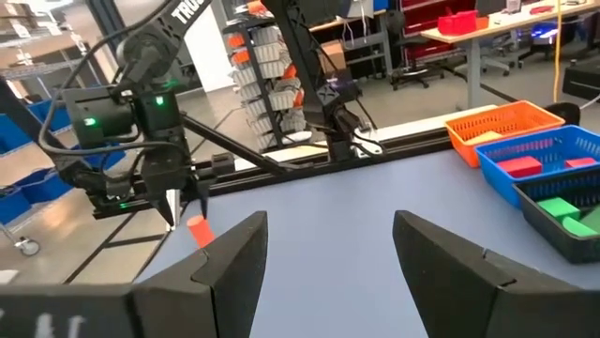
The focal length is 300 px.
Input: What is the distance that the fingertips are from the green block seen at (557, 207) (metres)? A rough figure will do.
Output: I estimate 0.39 m.
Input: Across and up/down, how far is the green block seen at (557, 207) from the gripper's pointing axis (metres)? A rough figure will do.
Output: Move the gripper 0.30 m right and 0.11 m down.
